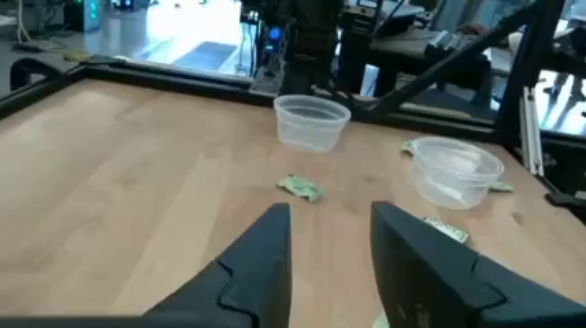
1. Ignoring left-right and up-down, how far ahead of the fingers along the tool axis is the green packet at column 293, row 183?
Around 364 millimeters forward.
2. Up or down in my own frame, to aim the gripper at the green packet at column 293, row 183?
Move down.
